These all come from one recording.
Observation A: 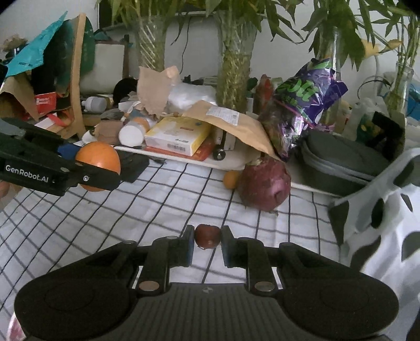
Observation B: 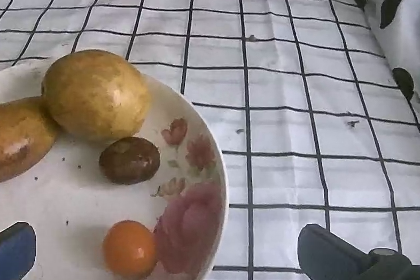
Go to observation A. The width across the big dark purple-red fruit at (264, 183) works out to 8 cm.
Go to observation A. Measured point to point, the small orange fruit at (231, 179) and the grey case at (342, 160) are 19 cm apart.
